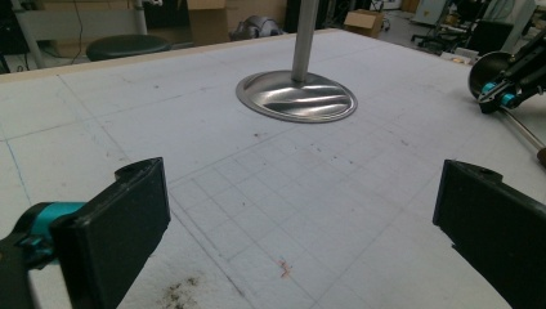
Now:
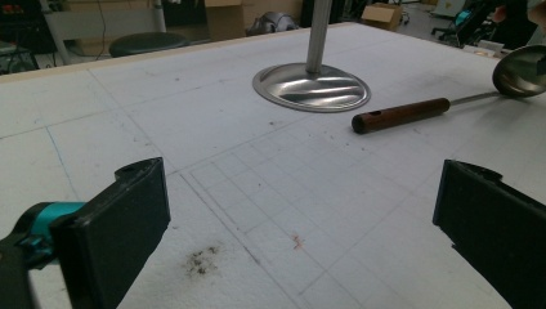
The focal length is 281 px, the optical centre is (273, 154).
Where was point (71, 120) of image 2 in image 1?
[36, 132]
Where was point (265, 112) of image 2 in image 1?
[250, 123]
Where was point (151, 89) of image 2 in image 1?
[127, 97]
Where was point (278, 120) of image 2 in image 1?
[263, 131]
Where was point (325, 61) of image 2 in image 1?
[310, 68]
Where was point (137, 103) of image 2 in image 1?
[111, 113]
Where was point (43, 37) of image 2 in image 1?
[13, 37]
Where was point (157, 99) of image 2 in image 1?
[134, 109]
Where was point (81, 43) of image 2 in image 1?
[56, 44]
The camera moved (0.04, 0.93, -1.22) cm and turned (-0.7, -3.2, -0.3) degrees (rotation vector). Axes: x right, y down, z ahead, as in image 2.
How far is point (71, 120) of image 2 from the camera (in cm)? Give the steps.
Match in image 1: (36, 132)
Lens distortion: small
Corrected for the turn = (36, 132) rotated by (0.7, 3.2, 0.3) degrees = (62, 128)
Disparity in x = 62 - 71 = -9 px, too small to triangulate
Depth by eye ~ 26.2 cm
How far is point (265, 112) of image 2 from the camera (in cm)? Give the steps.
Match in image 1: (250, 123)
Lens distortion: small
Corrected for the turn = (250, 123) rotated by (0.7, 3.2, 0.3) degrees = (266, 120)
Disparity in y = 120 - 112 = 8 px, too small to triangulate
Depth by eye ~ 30.0 cm
